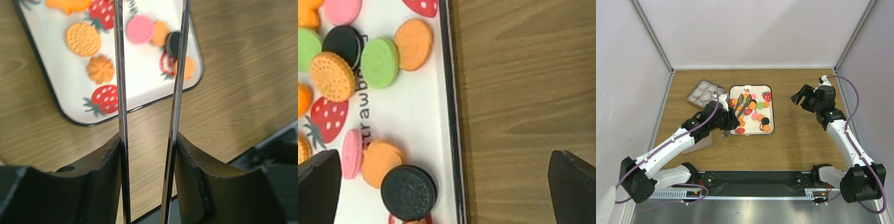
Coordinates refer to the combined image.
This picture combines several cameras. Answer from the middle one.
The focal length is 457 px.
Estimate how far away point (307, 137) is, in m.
0.454
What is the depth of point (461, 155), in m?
0.350
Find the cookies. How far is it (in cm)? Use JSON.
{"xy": [346, 47], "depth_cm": 41.9}
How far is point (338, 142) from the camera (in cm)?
43.2
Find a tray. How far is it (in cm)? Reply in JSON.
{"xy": [456, 140], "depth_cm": 35.1}
